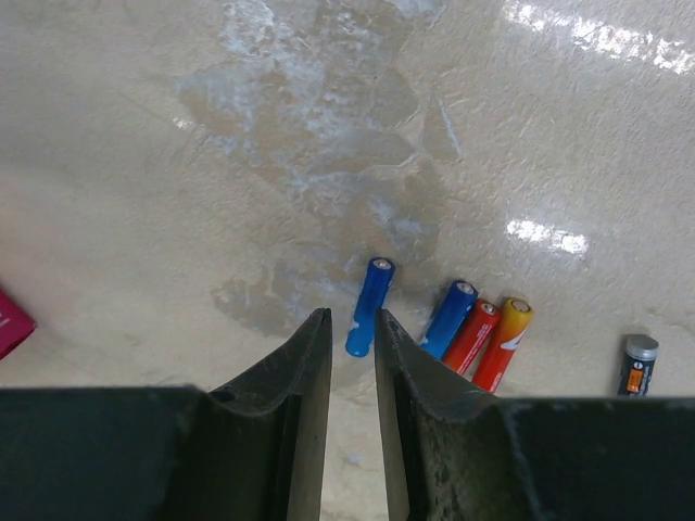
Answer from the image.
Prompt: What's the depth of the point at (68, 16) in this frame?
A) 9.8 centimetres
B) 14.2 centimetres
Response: B

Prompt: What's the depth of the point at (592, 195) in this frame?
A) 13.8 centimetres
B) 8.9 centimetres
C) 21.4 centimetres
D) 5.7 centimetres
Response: A

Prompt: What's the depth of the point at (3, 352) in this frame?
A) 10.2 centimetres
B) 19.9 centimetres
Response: B

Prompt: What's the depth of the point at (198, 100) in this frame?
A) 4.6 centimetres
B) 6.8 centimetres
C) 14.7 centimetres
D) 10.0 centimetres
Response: C

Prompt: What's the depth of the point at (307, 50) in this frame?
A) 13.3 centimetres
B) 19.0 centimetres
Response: A

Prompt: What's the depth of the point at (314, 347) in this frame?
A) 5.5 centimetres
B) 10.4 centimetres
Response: B

